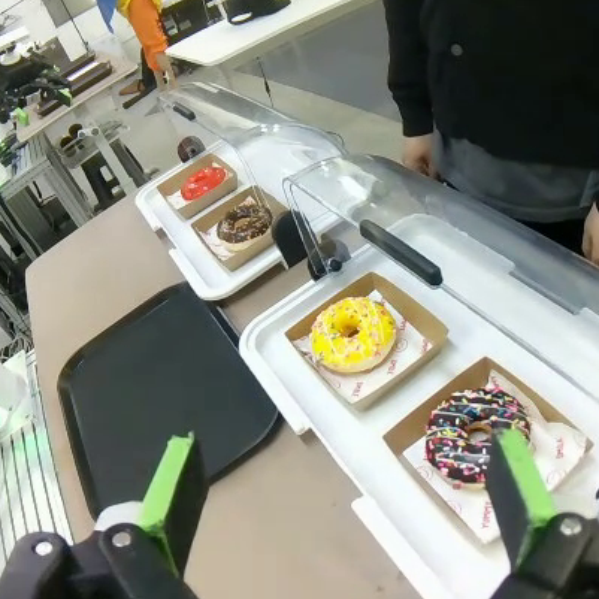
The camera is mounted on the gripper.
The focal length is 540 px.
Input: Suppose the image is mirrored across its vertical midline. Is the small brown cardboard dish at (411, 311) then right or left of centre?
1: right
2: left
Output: 2: left
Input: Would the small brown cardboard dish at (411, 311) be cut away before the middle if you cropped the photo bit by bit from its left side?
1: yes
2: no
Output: 2: no
